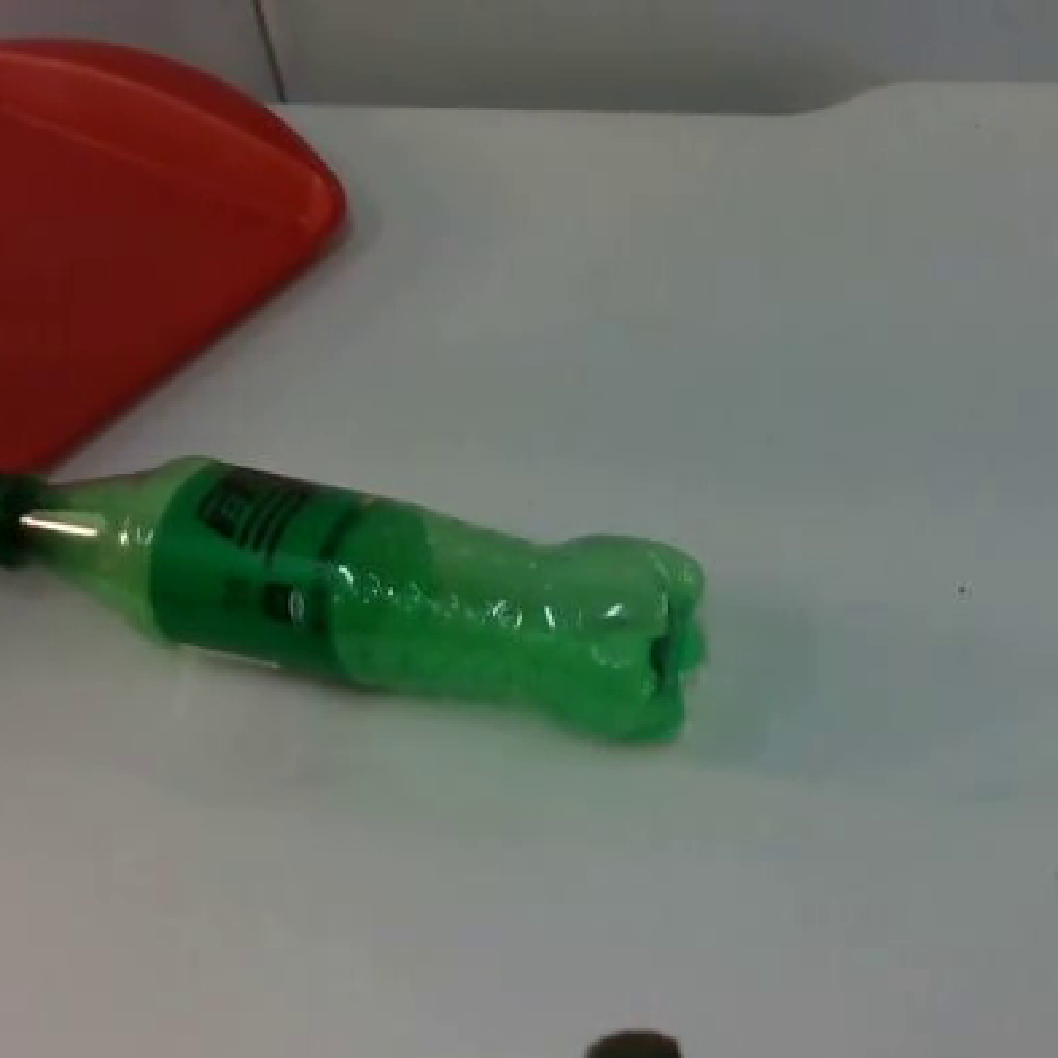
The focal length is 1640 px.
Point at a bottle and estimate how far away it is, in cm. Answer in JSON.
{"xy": [362, 590], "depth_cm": 46.7}
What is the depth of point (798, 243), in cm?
65.7
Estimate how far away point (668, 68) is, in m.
0.740
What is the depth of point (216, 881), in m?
0.467
